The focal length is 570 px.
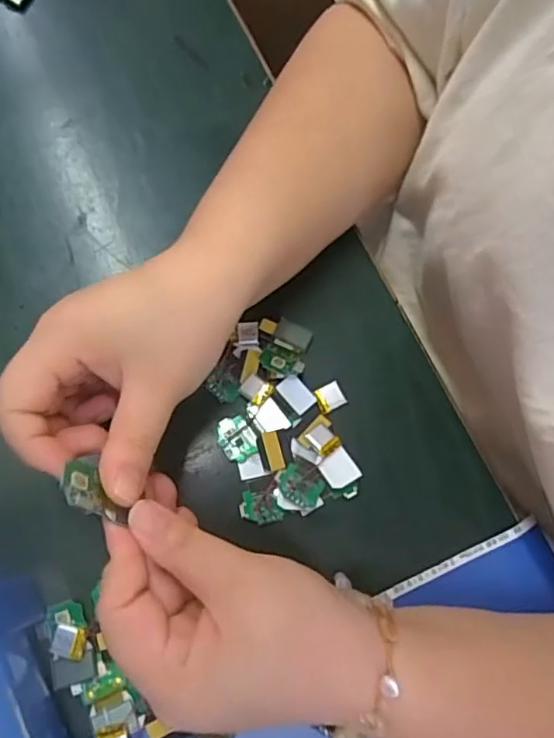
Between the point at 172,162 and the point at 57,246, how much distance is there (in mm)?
95

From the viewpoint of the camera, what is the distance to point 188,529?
22.9 centimetres

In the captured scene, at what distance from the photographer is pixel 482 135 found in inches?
9.63

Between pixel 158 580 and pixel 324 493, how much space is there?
116 millimetres

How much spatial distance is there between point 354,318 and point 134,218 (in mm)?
152

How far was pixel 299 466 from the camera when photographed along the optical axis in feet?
1.041

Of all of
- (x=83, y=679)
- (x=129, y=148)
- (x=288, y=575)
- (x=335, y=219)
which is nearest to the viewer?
(x=288, y=575)

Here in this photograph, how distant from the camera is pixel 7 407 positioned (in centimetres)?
22.2

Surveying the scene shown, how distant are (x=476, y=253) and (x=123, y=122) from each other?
0.253m

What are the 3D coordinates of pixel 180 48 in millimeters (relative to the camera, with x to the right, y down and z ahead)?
(-70, -227, 403)

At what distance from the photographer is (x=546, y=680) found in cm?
23.7

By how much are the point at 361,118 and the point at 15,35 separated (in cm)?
26.1

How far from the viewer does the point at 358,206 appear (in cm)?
32.8

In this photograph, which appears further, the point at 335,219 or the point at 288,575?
the point at 335,219

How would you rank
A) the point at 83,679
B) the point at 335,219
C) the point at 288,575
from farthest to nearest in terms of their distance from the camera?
1. the point at 335,219
2. the point at 83,679
3. the point at 288,575

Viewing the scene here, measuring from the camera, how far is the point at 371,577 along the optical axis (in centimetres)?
31.2

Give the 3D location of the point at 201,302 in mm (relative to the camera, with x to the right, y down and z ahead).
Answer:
(-35, -30, 257)

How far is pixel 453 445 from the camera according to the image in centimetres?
33.3

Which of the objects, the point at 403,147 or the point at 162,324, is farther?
the point at 403,147

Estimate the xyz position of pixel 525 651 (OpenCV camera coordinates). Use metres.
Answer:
(0.104, 0.119, 0.249)

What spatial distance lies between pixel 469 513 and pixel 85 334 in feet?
0.744

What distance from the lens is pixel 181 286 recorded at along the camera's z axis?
25.2cm

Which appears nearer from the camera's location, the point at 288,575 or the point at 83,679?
the point at 288,575
